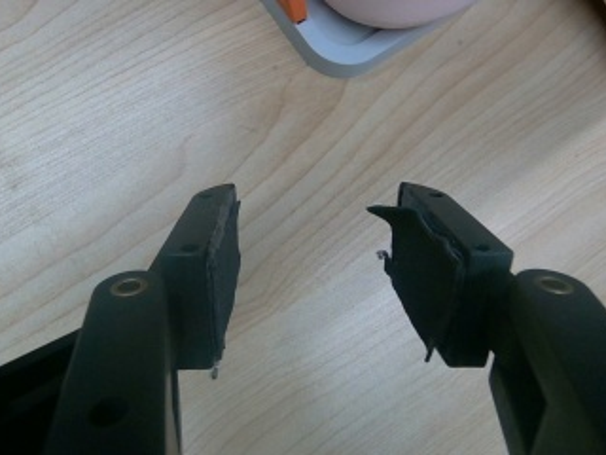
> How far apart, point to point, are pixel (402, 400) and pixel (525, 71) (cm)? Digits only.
17.1
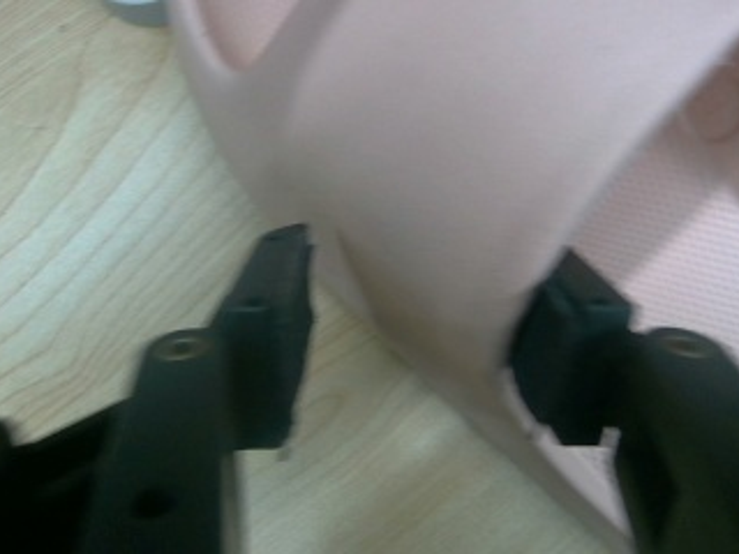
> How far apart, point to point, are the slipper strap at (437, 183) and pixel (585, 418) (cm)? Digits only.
4.6
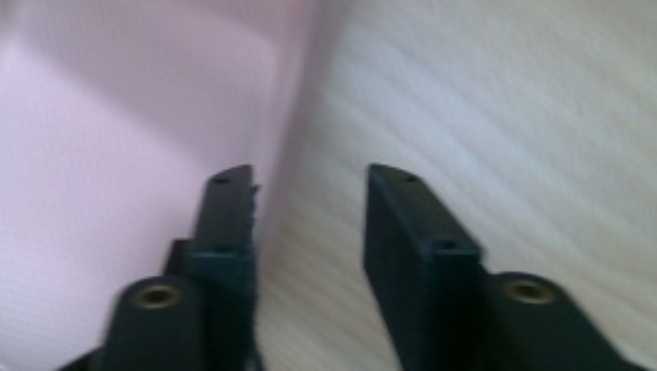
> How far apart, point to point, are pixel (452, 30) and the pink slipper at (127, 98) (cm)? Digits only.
11.2
